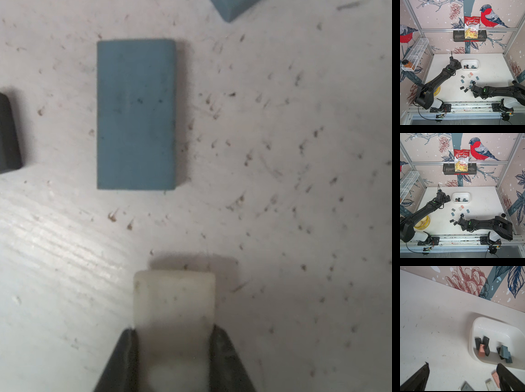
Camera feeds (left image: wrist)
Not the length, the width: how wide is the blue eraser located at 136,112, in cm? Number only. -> 2.5
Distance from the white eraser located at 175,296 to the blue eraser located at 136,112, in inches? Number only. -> 2.1
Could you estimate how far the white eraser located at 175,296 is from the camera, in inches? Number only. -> 3.7
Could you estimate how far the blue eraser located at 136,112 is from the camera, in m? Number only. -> 0.095
